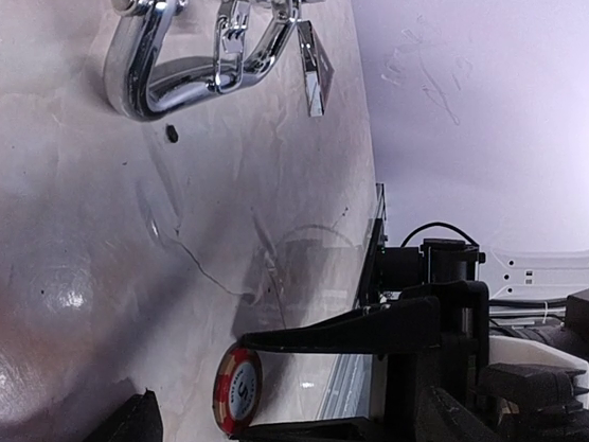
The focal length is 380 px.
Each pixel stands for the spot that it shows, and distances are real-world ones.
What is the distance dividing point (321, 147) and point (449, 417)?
235 millimetres

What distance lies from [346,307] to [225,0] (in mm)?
316

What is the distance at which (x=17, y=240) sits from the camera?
62 mm

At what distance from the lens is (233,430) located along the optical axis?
140 millimetres

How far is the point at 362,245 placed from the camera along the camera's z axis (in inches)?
17.93

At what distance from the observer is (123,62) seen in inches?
2.79

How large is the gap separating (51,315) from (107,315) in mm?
18

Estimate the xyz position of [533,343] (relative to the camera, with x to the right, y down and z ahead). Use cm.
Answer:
(9.0, 4.5, 11.5)

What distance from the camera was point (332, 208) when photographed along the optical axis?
1.015 ft

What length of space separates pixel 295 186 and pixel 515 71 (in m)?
0.526

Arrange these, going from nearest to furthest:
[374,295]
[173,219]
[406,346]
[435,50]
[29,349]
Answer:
[29,349]
[173,219]
[406,346]
[374,295]
[435,50]

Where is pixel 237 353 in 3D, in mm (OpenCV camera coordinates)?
(-23, 55, 148)

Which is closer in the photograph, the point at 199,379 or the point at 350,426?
the point at 199,379

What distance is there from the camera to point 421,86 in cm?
57.9

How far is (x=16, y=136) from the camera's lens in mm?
61

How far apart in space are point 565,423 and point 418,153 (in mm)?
616

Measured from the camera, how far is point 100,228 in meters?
0.085

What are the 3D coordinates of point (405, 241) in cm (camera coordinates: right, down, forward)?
(21.8, 3.9, 71.5)

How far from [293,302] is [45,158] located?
0.170m

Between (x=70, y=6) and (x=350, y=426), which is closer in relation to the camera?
(x=70, y=6)

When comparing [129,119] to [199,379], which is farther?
[199,379]

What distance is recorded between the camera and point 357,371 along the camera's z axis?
1.305 feet

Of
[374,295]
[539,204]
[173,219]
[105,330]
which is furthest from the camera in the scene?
[539,204]
